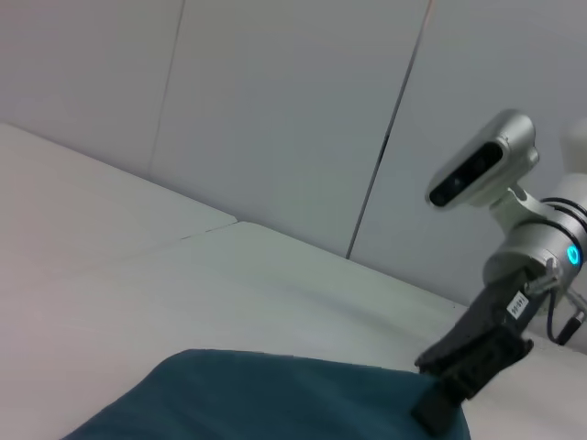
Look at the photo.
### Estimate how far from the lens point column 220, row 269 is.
67.9 cm

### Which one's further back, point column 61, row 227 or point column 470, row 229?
point column 470, row 229

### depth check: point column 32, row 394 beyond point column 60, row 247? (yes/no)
no

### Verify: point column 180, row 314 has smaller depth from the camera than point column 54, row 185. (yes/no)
yes

